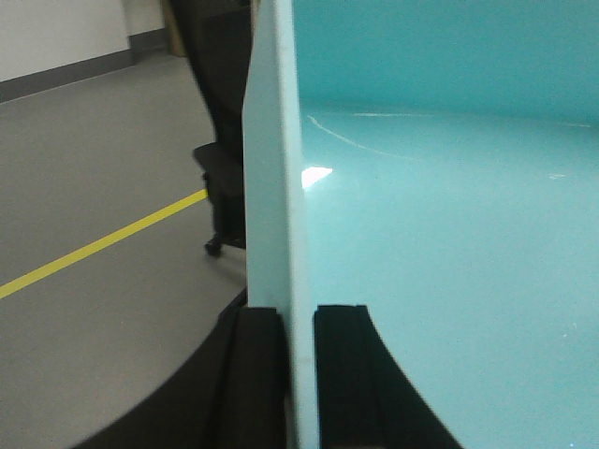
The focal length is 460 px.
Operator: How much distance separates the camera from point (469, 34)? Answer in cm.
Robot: Looks like 24.2 cm.
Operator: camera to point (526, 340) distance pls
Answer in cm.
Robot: Estimated at 21.5 cm.
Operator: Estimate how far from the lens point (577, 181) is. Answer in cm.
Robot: The camera is 24.4 cm from point (577, 181).
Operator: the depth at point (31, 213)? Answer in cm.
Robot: It's about 201.6 cm away.
